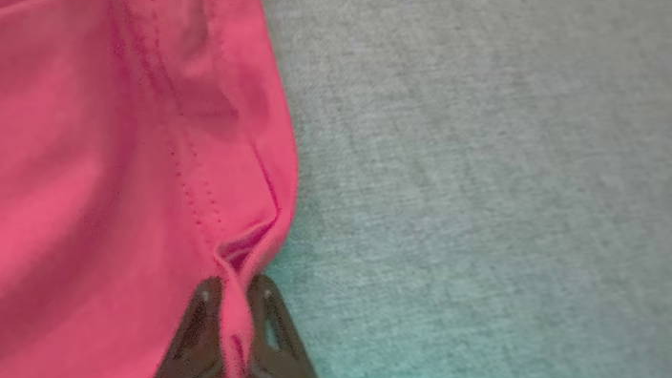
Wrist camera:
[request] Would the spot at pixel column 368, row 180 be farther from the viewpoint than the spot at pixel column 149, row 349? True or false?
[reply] True
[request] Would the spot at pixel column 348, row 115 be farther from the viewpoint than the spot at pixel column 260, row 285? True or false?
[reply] True
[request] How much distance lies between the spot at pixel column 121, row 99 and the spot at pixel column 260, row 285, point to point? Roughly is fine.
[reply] 2 inches
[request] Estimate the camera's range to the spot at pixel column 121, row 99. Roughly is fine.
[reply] 4 inches
